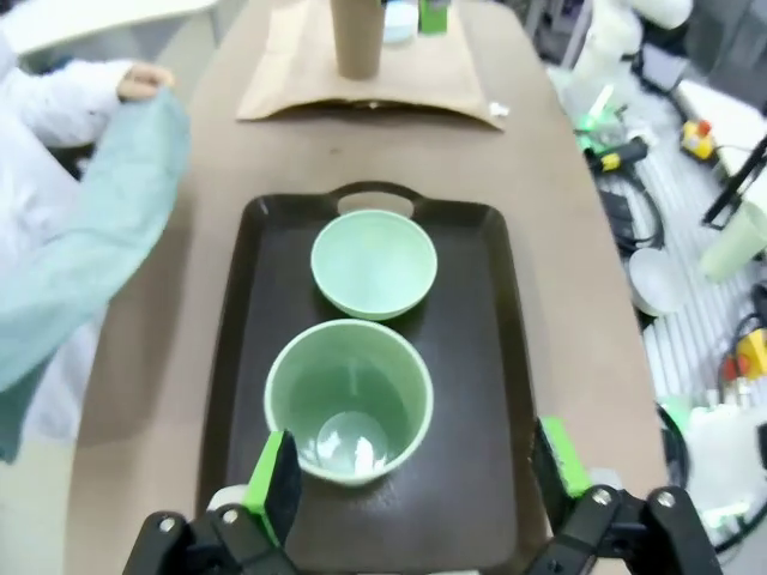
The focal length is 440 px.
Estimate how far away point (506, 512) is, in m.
0.34
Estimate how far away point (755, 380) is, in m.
0.52
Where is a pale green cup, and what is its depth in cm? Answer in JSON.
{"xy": [349, 401], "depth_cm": 34.6}
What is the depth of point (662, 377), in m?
0.56
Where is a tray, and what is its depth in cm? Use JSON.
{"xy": [478, 361], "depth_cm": 40.7}
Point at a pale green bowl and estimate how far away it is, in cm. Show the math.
Location: (373, 262)
Edges: (310, 265), (438, 265)
Apparent size = 438 - 310 = 128 px
True size ≈ 11.4 cm
Depth = focal length · true size / apparent size = 440 · 11.4 / 128 = 39.2 cm
